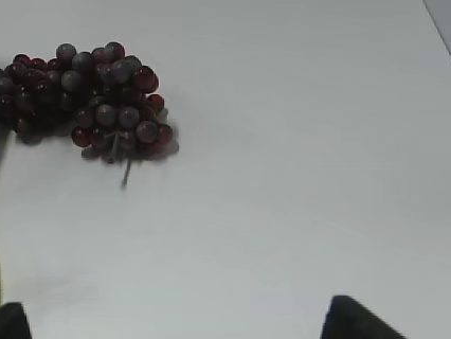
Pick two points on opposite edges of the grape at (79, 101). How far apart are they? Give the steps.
Actual size ≈ 9.7 cm
Edge pixels: (65, 44), (93, 158)
Size in the image = √((93 − 65)² + (158 − 44)²) = 117 px
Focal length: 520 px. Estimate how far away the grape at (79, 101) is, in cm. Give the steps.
Depth = focal length × actual size ÷ size in the image = 520 × 9.7 ÷ 117 = 43.1 cm
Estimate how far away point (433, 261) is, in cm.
38.0
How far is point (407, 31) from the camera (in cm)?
55.2
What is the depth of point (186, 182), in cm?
43.2
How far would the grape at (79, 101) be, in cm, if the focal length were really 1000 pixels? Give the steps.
Depth = focal length × actual size ÷ size in the image = 1000 × 9.7 ÷ 117 = 82.9 cm
